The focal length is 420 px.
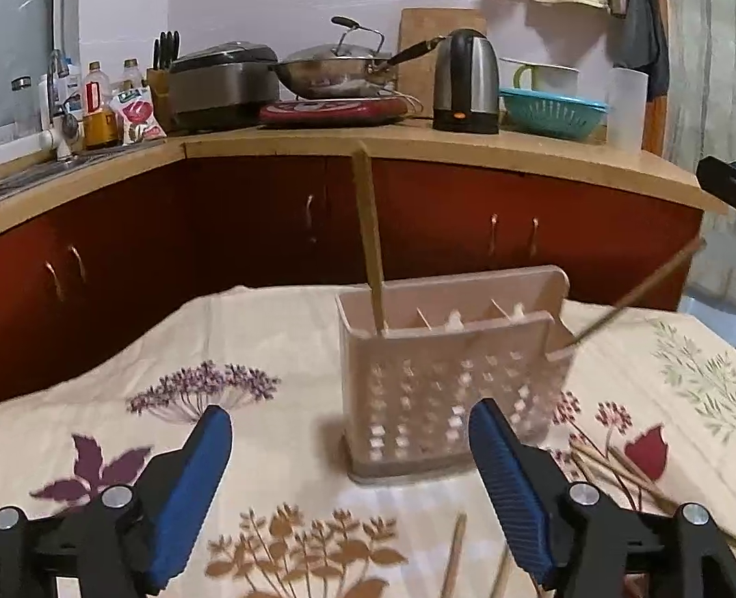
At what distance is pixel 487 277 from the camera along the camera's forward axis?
0.311 m

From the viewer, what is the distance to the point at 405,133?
0.770 metres

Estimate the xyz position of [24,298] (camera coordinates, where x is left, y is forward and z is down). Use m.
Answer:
(0.565, 0.521, -0.003)

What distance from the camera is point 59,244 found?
582 millimetres

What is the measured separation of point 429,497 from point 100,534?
0.281 metres

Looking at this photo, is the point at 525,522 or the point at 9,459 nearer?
the point at 525,522

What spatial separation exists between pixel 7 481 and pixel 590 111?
1.182m

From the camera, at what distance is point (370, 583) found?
234 mm

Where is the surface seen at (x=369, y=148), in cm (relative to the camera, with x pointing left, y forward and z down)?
(-0.5, 72.3, -27.2)

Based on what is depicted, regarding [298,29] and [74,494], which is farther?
[298,29]

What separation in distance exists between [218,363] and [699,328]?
69.8 cm

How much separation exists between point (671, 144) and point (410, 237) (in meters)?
1.160

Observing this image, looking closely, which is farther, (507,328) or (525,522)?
(507,328)

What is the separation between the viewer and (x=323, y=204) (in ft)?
2.680

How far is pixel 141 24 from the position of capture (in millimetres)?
1142

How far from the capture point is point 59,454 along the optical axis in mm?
302

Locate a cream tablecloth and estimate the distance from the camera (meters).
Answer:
(85, 427), 0.339 meters

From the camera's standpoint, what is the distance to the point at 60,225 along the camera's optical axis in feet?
1.893
